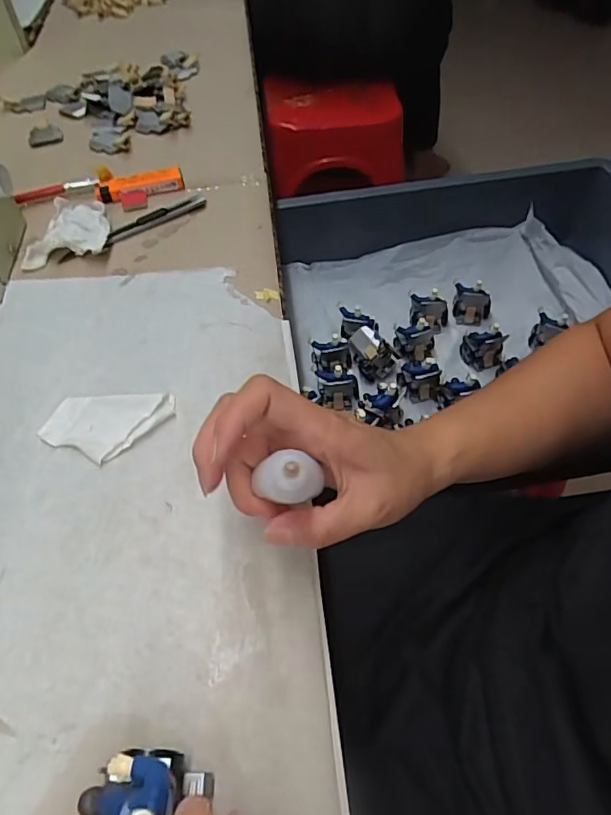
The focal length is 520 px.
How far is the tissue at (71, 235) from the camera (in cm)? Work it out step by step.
Edges: (26, 248), (103, 248)
True span: about 6.7 cm
Span in the image = 103 - 26 = 77 px
Distance from the camera = focal length * true span / span in the image = 520 * 6.7 / 77 = 45.2 cm
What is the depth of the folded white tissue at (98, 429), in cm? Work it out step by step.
Edges: (44, 423), (173, 416)
True span: about 8.2 cm
Span in the image = sqrt((173 - 44)^2 + (423 - 416)^2) = 129 px
Distance from the camera = focal length * true span / span in the image = 520 * 8.2 / 129 = 33.1 cm
